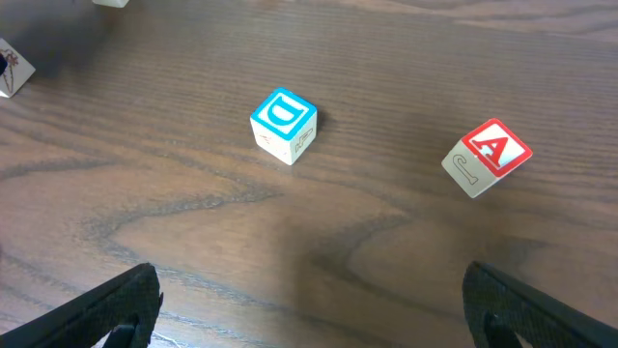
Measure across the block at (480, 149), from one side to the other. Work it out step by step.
Real size ≈ 2.9 cm
Opposite edges: (468, 133), (501, 177)
Apparent size = √((501 − 468)² + (177 − 133)²) = 55 px
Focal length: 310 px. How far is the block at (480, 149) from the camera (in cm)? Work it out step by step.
Distance = focal length × real size / apparent size = 310 × 2.9 / 55 = 16.3 cm
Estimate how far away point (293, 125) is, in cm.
17.7
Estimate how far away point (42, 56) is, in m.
0.244
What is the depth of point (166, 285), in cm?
16.9
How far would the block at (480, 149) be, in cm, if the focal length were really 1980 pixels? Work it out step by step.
Distance = focal length × real size / apparent size = 1980 × 2.9 / 55 = 104.4 cm
